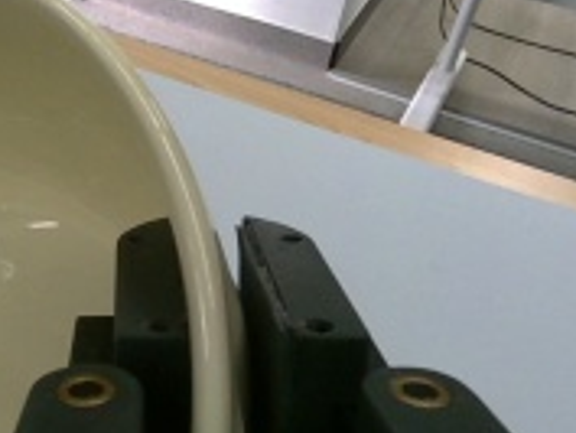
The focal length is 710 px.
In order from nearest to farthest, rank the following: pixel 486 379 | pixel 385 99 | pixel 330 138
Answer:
pixel 486 379
pixel 330 138
pixel 385 99

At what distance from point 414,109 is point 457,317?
5.005 ft

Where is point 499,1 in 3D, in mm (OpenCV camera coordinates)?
(685, -715, 2556)

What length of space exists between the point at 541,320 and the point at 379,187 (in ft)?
0.359

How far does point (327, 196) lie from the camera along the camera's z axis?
39.8cm

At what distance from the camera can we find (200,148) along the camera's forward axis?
16.10 inches

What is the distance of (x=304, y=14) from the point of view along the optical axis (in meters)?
1.927

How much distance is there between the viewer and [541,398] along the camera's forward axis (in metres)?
0.319

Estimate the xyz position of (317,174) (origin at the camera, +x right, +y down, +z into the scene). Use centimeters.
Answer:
(1.5, -2.4, 41.3)

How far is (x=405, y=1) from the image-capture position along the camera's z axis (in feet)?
7.944

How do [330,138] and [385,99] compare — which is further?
[385,99]

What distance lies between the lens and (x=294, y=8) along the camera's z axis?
6.307ft

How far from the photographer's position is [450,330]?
0.339 m

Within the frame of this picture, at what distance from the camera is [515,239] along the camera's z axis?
40.0 cm

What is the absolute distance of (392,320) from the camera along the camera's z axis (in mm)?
336

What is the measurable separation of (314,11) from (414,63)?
34.3 centimetres

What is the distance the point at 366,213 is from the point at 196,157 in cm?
9.7

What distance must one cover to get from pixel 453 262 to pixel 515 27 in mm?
2201

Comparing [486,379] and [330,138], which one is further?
[330,138]

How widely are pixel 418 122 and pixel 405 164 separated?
54.34 inches

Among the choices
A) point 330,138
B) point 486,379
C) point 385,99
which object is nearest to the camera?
point 486,379

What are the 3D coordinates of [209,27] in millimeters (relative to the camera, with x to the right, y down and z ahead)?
(-225, -534, 2012)
